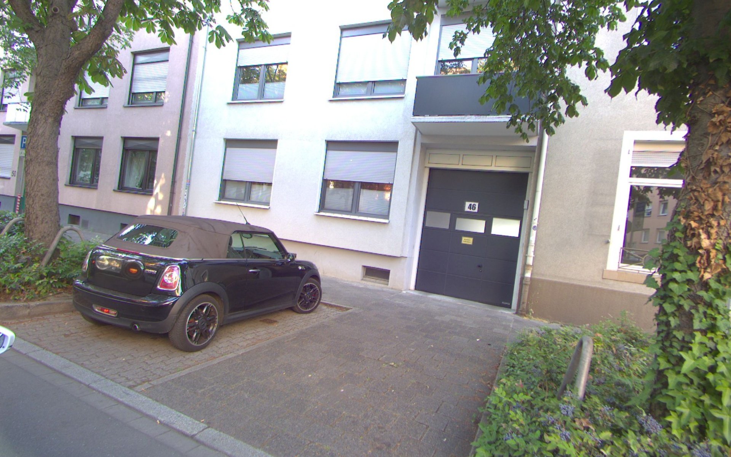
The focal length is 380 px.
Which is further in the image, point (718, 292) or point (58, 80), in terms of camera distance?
point (58, 80)

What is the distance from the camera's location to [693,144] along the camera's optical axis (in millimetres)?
2298

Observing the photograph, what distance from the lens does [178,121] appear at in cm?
1254

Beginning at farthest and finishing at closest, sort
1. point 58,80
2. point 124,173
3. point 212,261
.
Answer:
point 124,173
point 58,80
point 212,261

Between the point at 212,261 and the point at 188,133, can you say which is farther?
the point at 188,133

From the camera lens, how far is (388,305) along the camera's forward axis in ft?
24.6

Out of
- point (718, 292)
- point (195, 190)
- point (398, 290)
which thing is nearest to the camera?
point (718, 292)

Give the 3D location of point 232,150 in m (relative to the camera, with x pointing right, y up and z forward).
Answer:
(-4.18, 2.63, 11.66)

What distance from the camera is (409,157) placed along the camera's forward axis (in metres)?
9.05

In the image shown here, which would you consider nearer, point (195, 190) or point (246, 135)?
point (246, 135)

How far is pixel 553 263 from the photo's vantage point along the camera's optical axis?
7.77 m

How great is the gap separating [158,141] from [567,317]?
43.2 ft

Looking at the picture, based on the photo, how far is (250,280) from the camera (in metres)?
4.83

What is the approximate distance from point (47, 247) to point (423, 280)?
7378mm

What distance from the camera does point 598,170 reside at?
7477mm

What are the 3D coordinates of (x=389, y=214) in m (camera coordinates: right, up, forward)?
(0.55, 0.59, 9.40)

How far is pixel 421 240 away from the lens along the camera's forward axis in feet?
31.0

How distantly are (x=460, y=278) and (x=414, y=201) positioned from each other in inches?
84.5

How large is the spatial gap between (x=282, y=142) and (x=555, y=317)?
8075 millimetres

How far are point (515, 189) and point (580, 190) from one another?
1424 millimetres

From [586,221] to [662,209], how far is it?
417 inches

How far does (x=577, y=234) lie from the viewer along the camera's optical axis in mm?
7609

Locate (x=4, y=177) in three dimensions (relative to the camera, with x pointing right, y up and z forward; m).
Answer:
(-17.03, 2.76, 17.64)
